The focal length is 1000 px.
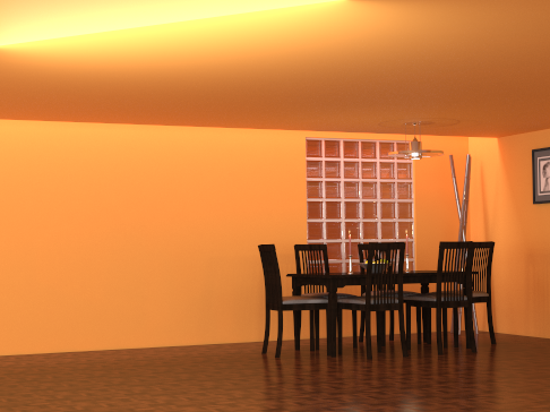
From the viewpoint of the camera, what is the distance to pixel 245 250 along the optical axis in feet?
27.2

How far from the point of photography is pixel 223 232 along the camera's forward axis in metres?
8.22

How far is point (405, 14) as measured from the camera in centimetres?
414

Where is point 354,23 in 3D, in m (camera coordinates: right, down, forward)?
(0.34, -0.77, 4.28)

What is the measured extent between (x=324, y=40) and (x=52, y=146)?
11.9 ft

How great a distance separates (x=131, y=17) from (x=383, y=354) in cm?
381

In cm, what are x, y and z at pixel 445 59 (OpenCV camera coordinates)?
(87, -74, 514)

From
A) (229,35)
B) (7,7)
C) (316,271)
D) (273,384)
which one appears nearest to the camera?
(7,7)

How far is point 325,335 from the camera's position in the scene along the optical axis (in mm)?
8566

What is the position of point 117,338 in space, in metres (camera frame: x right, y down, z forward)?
(-1.23, 1.04, 7.80)

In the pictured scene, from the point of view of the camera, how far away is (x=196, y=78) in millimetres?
5572

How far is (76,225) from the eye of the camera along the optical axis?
7711 millimetres

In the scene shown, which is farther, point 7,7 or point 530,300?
point 530,300

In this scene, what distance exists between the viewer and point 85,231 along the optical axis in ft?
25.4

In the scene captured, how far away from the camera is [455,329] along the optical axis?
7.61 metres

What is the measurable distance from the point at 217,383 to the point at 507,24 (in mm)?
2616

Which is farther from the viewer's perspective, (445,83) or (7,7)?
(445,83)

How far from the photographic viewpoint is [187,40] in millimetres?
4555

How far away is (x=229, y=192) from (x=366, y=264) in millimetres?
1430

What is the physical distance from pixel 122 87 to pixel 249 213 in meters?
2.69

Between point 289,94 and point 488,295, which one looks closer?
point 289,94

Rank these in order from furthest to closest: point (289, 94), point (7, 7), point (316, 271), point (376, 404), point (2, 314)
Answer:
point (316, 271) → point (2, 314) → point (289, 94) → point (376, 404) → point (7, 7)

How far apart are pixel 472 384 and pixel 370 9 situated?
2.43m
